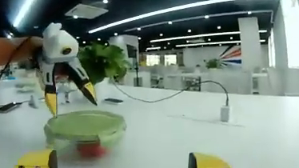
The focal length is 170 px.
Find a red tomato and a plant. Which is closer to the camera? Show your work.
Red tomato: pixel (92, 149), depth ≈ 31.2 cm
Plant: pixel (104, 62), depth ≈ 79.7 cm
Comparison: 31.2 < 79.7
Closer: red tomato
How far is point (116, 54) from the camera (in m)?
0.848
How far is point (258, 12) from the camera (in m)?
3.764
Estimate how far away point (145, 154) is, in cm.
32.8
